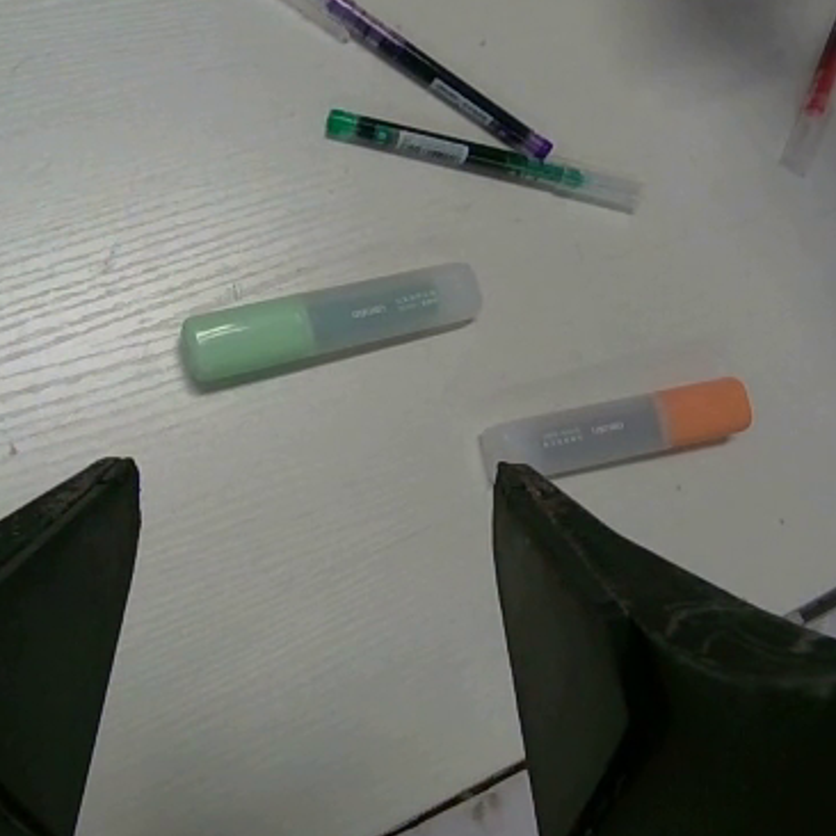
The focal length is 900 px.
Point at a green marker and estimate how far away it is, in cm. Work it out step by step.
Location: (330, 323)
Edge pixels: (181, 359), (476, 286)
Size in the image = √((476 - 181)² + (359 - 286)²) = 304 px
Real size ≈ 11.9 cm
Depth = focal length · real size / size in the image = 900 · 11.9 / 304 = 35.2 cm
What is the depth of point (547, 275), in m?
0.379
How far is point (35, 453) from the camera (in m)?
0.310
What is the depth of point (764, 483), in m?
0.388
